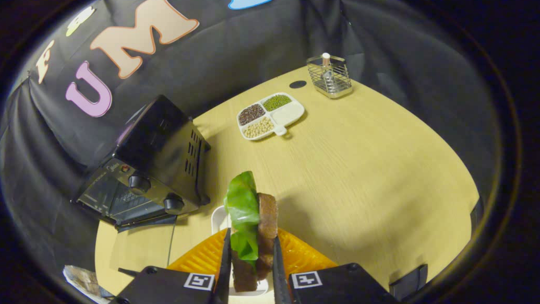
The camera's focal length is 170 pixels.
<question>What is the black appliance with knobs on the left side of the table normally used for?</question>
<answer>Toasting or baking food</answer>
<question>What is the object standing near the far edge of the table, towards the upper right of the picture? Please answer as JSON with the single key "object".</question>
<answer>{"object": "wire basket"}</answer>
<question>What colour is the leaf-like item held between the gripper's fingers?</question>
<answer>The leaf-like item is green.</answer>
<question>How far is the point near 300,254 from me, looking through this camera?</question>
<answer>9.1 cm</answer>
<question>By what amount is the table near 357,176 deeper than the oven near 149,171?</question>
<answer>4.1 cm</answer>
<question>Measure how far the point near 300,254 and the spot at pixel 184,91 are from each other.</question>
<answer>67.4 cm</answer>
